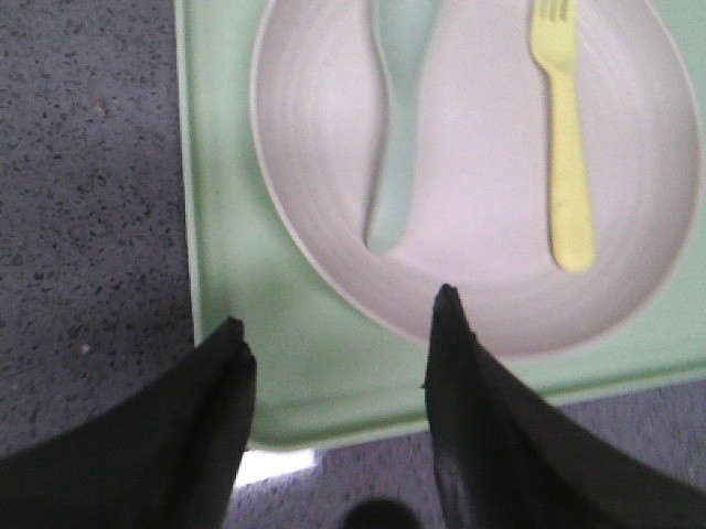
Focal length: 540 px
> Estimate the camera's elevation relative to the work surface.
~234 mm.
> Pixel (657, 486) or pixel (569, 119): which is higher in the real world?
Pixel (657, 486).
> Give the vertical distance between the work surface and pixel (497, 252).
~0 mm.
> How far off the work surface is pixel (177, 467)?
~150 mm.
